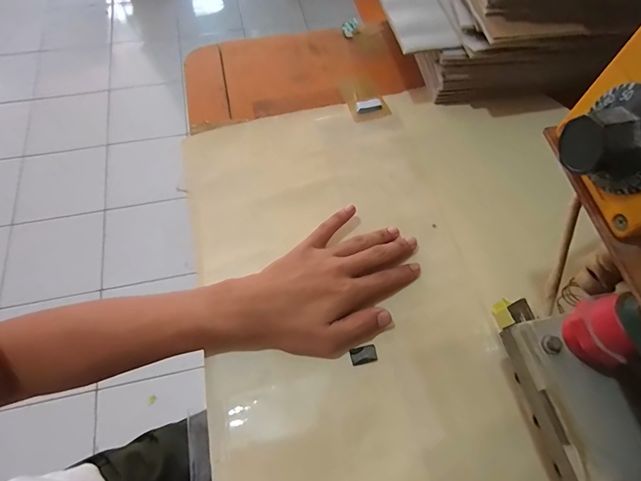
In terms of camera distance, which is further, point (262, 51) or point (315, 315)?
point (262, 51)

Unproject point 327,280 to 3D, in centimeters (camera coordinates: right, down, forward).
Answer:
(0.6, 3.5, 32.5)

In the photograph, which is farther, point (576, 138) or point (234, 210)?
point (234, 210)

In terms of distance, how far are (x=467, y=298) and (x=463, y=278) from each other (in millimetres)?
21

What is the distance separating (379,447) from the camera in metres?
0.31

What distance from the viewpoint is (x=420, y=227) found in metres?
0.40

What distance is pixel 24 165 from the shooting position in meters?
1.53

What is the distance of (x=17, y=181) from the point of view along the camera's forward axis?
1.51 metres

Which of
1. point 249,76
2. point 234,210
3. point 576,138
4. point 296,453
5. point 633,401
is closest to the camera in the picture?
point 576,138

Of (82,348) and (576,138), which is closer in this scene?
(576,138)

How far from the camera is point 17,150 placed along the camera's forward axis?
6.271 feet

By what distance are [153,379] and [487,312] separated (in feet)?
3.66

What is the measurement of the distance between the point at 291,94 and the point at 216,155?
0.15 metres

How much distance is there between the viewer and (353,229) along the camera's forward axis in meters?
0.39

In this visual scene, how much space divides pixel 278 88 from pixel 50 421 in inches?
46.13

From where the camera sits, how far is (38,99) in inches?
69.55

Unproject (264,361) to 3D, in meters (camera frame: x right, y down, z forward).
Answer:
(-0.050, 0.108, 0.333)

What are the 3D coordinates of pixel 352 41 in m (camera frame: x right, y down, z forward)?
(0.048, -0.295, 0.554)

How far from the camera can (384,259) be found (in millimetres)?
352

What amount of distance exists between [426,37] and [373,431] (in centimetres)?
41.5

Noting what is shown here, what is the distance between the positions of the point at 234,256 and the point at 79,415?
3.503 feet

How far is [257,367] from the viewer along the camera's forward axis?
33.0cm

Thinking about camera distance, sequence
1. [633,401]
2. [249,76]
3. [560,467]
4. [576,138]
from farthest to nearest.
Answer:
[249,76], [560,467], [633,401], [576,138]
